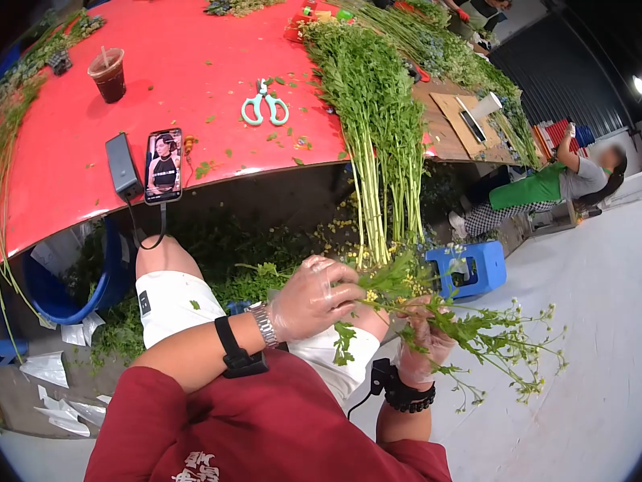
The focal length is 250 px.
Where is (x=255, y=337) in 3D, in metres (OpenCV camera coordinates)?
(-0.089, 0.129, 0.307)

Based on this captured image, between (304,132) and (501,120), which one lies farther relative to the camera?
(501,120)

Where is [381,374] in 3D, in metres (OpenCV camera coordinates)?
(0.096, 0.213, 0.346)

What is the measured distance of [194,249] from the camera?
3.233 ft

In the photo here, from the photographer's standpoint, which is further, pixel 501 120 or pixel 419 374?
pixel 501 120

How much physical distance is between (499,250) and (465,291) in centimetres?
35.6

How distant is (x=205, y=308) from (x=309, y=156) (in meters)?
0.40

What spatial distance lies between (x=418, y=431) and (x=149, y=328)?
56.3 cm

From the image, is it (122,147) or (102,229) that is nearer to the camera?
(122,147)

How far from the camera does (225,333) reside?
0.985 ft

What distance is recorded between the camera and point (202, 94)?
448 millimetres

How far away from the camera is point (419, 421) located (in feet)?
1.03

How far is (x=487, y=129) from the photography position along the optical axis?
98.3cm

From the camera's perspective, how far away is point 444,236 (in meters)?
1.75

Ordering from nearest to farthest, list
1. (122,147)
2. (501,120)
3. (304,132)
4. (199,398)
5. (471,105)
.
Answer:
(199,398) < (122,147) < (304,132) < (471,105) < (501,120)

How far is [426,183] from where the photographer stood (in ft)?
5.95

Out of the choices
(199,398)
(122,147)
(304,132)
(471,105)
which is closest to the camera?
(199,398)

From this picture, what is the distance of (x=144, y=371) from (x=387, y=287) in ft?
1.12

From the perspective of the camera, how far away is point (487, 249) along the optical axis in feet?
4.05

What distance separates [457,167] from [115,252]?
2.49 m

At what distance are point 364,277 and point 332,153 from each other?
0.32 m

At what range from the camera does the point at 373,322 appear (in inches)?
28.39

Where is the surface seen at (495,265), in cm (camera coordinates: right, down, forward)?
(109.4, 14.2, 126.2)
